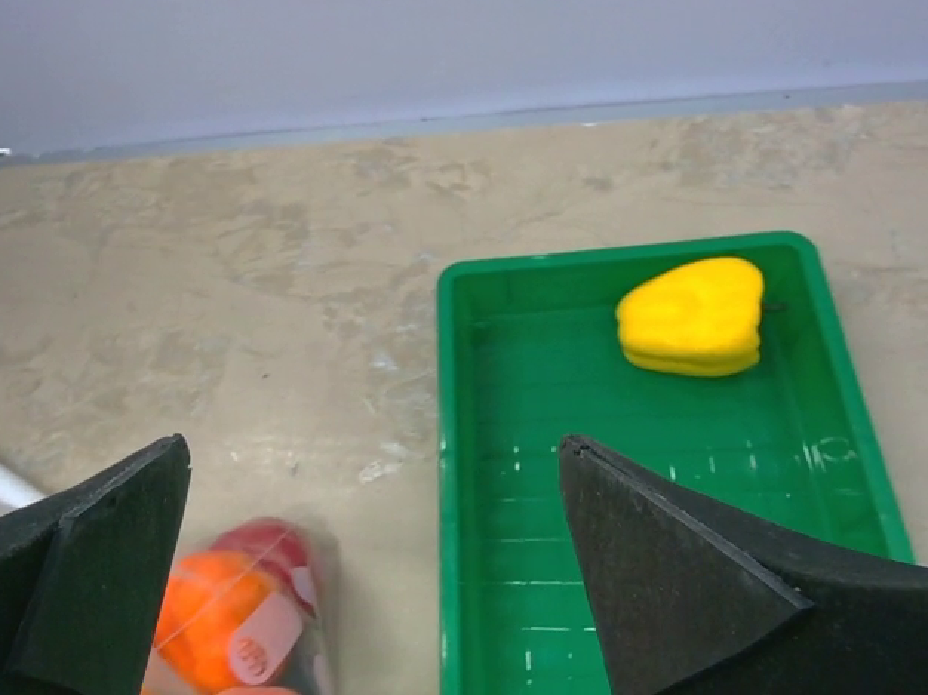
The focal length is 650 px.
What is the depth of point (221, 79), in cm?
63.5
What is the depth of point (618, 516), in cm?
11.3
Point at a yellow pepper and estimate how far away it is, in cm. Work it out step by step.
Pixel: (691, 310)
Edges: (690, 264), (690, 375)
Span in pixels = 375 − 264 = 111 px
True span ≈ 7.4 cm
Depth = focal length × true span ÷ span in pixels = 650 × 7.4 ÷ 111 = 43.3 cm
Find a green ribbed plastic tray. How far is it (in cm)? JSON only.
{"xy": [756, 436], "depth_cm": 42.2}
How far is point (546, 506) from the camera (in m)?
0.434
